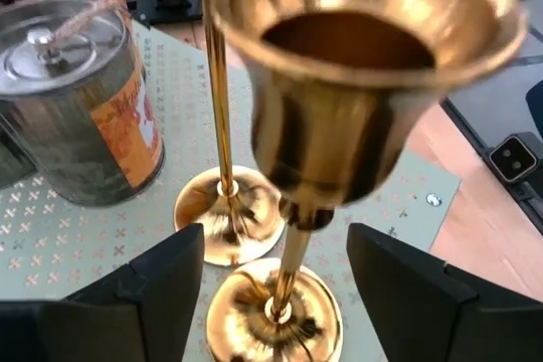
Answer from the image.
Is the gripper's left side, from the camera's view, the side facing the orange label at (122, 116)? Yes.
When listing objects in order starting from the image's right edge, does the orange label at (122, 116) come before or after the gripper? After.
